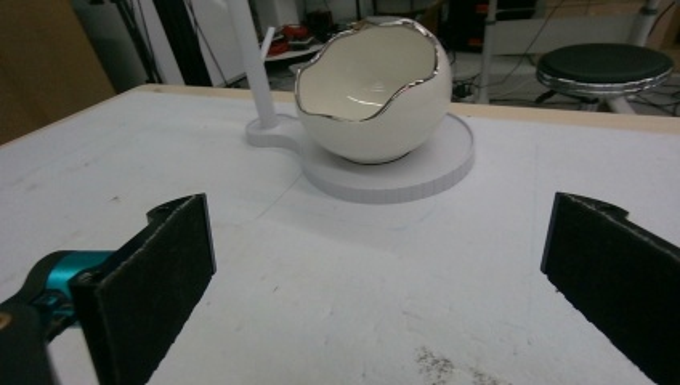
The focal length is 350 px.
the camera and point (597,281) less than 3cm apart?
nope
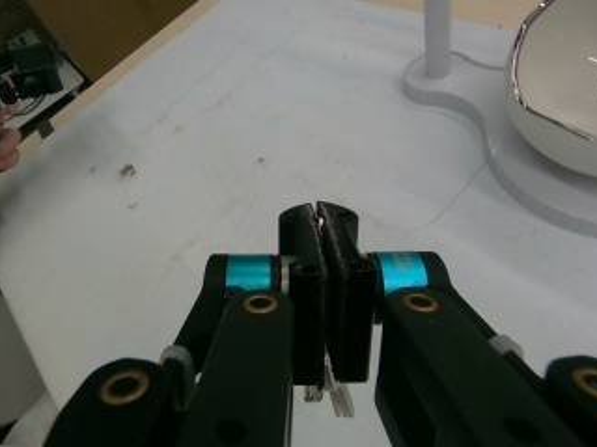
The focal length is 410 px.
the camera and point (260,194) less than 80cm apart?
yep
